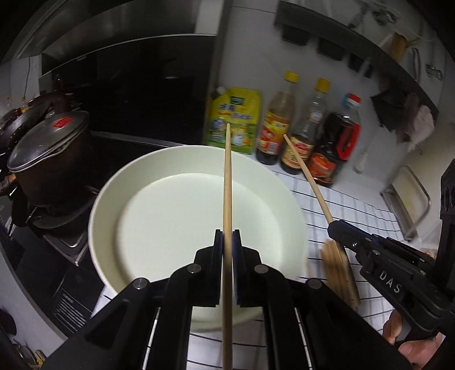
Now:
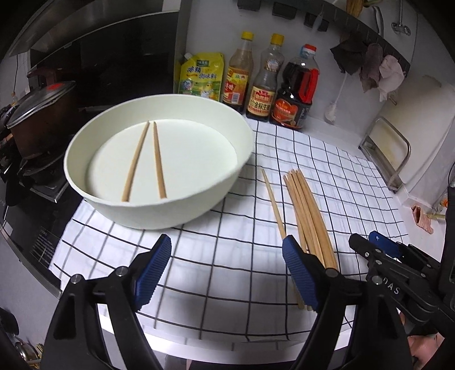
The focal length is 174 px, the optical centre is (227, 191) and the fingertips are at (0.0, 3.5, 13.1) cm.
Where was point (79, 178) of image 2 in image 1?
[106, 244]
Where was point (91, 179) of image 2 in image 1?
[120, 246]
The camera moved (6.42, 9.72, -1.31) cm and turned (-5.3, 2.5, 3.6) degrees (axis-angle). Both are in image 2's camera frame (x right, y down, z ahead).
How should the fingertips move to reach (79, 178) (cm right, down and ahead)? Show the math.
Same point in image 1: (106, 244)
Lens distortion: too large to triangulate
Depth by eye ≈ 19.0 cm
Right of the camera ≈ -21.9 cm
Down from the camera ≈ -1.9 cm
Offset = (right, down, depth) - fingertips = (-21.9, -1.9, 19.0) - (0.0, 3.5, 13.1) = (-21.9, -5.4, 5.9) cm
Is that point where the fingertips would close? no
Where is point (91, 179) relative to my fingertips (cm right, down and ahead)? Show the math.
Same point in image 1: (120, 246)
Lens distortion: too large to triangulate
Depth by eye ≈ 21.3 cm
Right of the camera ≈ -21.4 cm
Down from the camera ≈ -1.9 cm
Offset = (right, down, depth) - fingertips = (-21.4, -1.9, 21.3) - (0.0, 3.5, 13.1) = (-21.4, -5.4, 8.2) cm
Is that point where the fingertips would close? no
